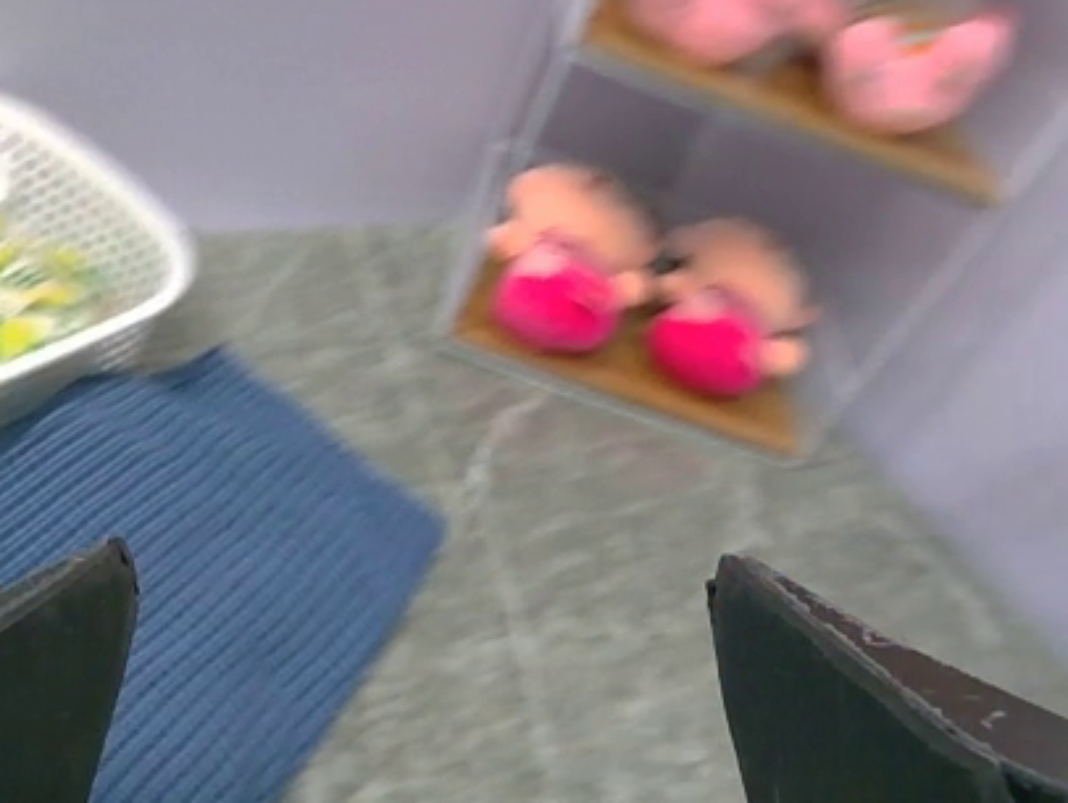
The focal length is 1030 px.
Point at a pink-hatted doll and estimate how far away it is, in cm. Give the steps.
Location: (574, 240)
Opposite edges: (495, 258), (651, 258)
Size in the image = 651 - 495 = 156 px
True size ≈ 12.7 cm
Distance from the camera = focal length × true size / size in the image = 1030 × 12.7 / 156 = 83.9 cm
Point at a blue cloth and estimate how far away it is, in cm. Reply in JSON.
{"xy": [282, 556], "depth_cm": 53.9}
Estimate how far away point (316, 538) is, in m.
0.56
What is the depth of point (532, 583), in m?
0.64
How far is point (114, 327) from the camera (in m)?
0.54
